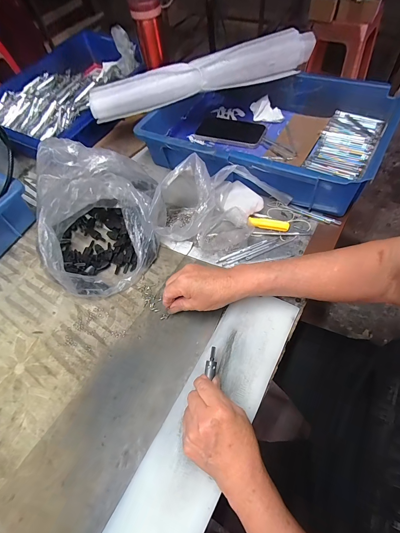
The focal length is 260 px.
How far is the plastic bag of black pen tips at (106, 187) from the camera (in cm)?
42.9
